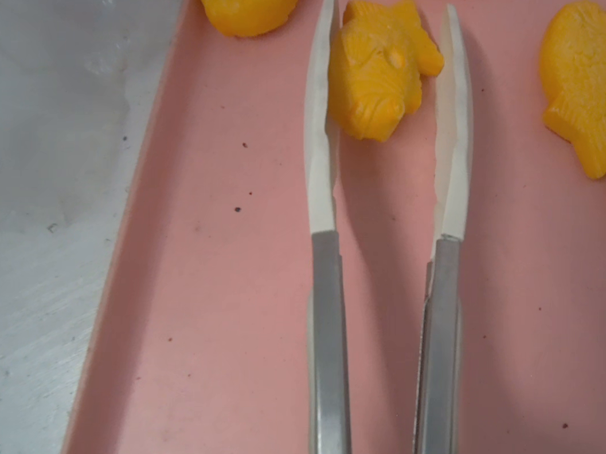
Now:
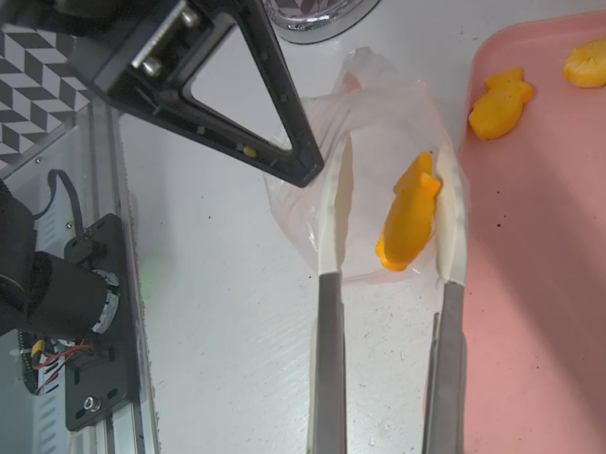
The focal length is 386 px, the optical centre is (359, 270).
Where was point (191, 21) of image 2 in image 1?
moved
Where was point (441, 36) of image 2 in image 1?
out of view
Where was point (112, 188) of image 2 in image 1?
out of view
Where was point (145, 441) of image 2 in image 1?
out of view
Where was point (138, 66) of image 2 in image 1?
moved
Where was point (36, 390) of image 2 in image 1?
out of view
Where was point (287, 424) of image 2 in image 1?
out of view
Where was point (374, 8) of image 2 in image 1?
out of view
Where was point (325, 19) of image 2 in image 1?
out of view
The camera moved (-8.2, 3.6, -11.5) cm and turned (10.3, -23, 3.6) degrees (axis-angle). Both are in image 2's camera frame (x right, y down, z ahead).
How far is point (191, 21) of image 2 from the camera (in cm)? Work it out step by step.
In image 1: it moved, so can't triangulate
Depth ≈ 13.4 cm
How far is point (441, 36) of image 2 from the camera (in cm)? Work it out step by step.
In image 1: out of view, so can't triangulate
Depth ≈ 34.5 cm
